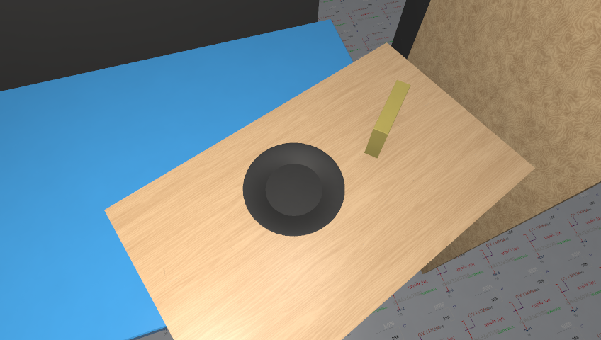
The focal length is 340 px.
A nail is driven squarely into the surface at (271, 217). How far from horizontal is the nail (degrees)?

75

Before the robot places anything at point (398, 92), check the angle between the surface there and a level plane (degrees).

0

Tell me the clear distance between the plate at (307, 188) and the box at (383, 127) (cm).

7

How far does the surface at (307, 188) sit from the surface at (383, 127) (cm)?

17

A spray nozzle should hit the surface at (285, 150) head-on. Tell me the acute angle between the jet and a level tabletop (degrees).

77

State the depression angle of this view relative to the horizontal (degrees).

63

